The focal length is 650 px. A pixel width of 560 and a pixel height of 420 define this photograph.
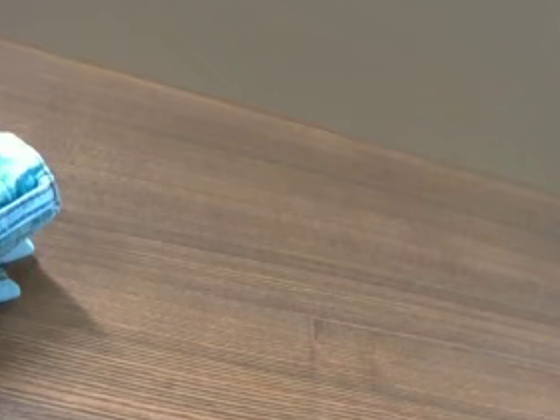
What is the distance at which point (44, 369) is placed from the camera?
0.999 ft

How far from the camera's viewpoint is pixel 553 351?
0.440 meters

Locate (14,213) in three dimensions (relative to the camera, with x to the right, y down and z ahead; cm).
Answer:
(-11.3, 0.2, 27.9)

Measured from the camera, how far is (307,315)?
394 millimetres

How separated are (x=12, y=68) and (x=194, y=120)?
0.158 metres

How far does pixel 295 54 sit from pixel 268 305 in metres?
0.283

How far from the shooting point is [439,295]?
45.3cm

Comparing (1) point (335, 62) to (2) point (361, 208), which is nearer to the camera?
(2) point (361, 208)

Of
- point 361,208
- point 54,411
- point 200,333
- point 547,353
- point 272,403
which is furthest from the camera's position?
point 361,208

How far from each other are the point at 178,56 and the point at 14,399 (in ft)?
1.244

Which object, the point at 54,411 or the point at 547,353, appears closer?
the point at 54,411

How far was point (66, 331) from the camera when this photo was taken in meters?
0.326

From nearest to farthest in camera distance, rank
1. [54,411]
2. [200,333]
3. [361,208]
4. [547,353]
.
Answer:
[54,411]
[200,333]
[547,353]
[361,208]

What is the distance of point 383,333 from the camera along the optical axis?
402 mm

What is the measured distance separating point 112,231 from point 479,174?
15.79 inches

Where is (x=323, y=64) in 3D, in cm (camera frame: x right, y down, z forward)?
(4.1, -13.5, 59.4)

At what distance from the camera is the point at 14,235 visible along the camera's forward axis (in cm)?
28.4

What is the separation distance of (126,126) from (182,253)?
0.159 metres

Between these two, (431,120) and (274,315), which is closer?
(274,315)

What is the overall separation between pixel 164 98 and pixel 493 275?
12.55 inches

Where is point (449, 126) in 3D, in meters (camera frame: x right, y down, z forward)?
(0.166, -0.082, 0.628)

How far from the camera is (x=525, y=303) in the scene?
480mm

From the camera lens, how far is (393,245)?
1.612 ft
